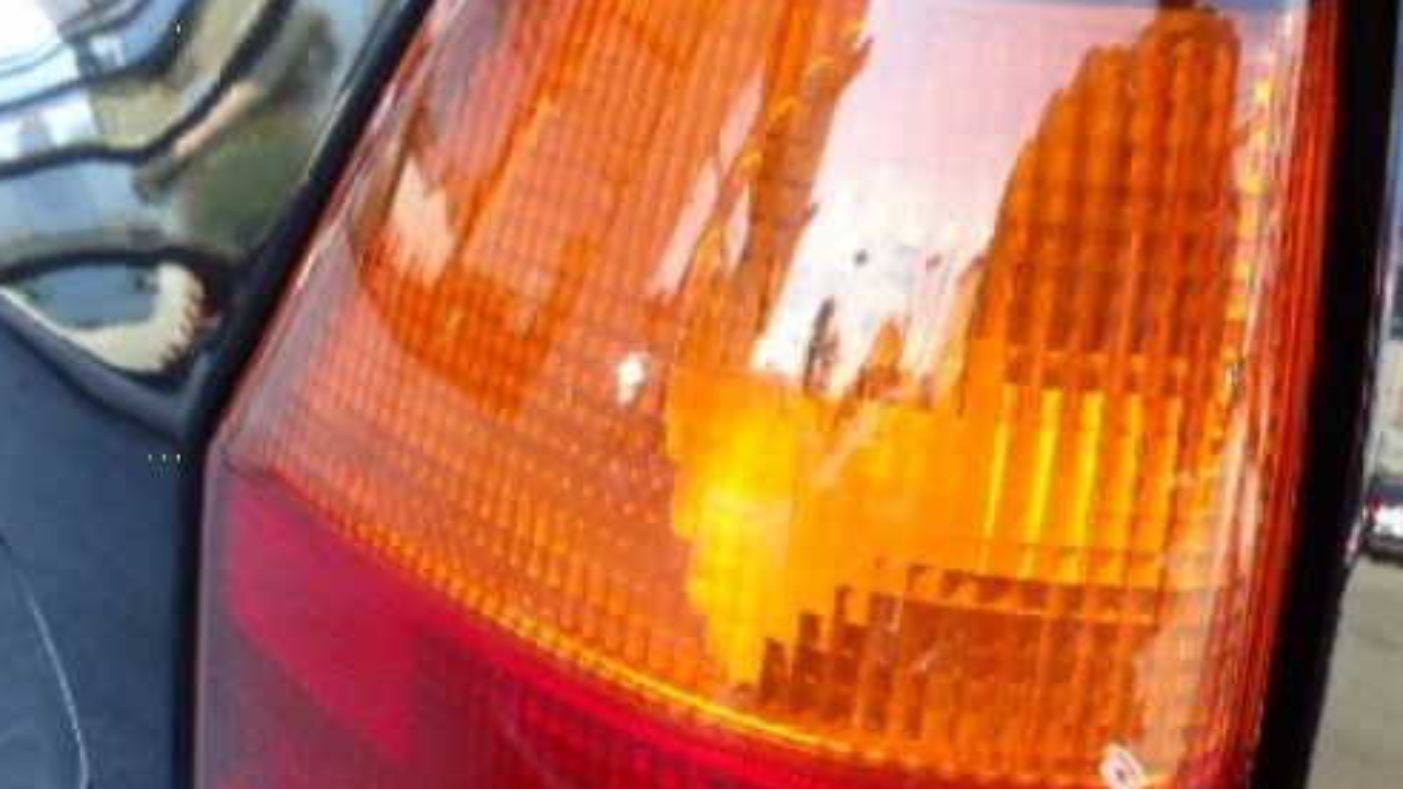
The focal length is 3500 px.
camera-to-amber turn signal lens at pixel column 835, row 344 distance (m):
0.695
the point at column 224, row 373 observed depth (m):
0.810
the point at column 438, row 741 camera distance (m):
0.776
